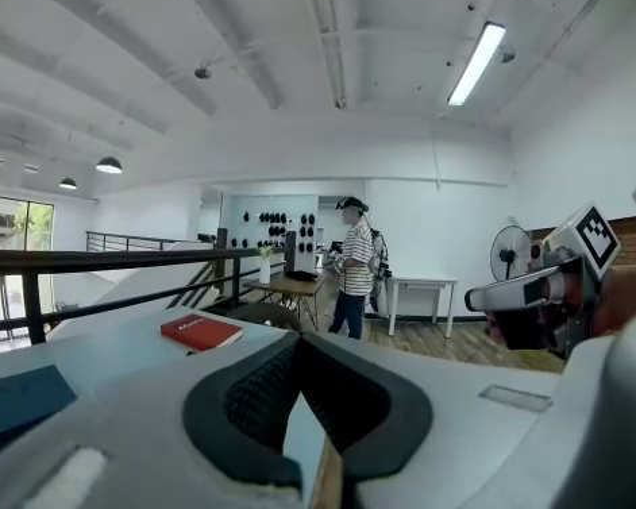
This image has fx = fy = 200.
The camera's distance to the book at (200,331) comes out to 2.1 ft.
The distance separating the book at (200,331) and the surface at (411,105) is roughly 13.5 ft.
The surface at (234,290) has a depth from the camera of 5.5 ft.
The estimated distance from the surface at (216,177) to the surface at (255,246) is 7.7 ft.
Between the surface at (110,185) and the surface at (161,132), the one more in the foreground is the surface at (161,132).
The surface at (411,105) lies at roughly 9.4 ft from the camera.
